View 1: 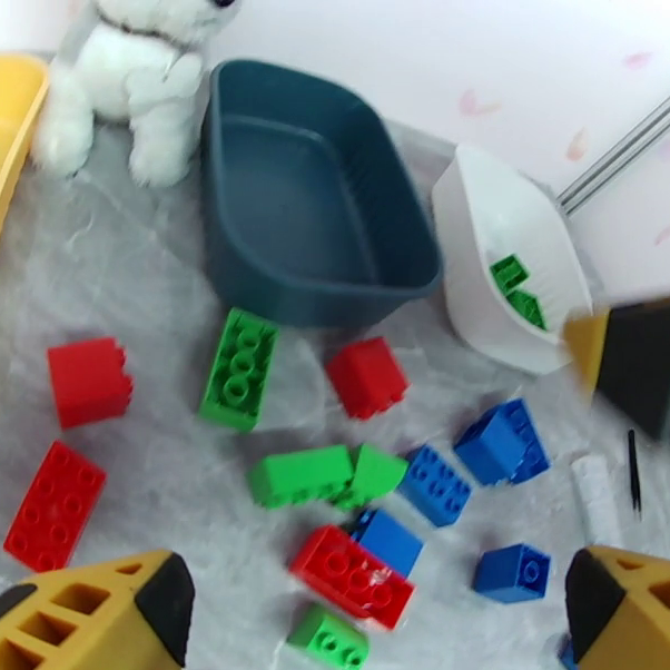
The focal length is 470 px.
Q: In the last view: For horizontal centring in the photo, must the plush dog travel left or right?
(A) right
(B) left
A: A
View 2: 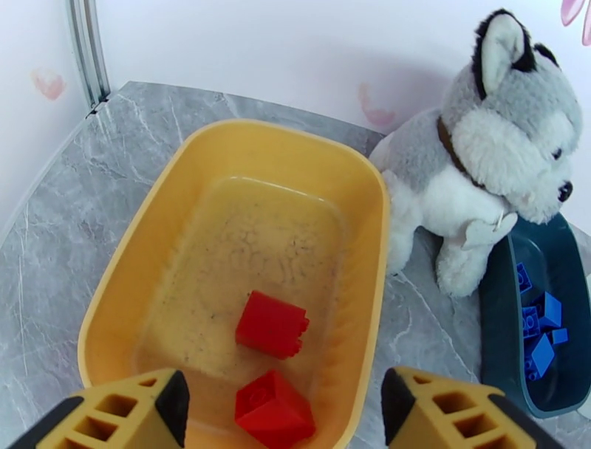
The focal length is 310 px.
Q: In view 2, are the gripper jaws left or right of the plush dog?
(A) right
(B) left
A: B
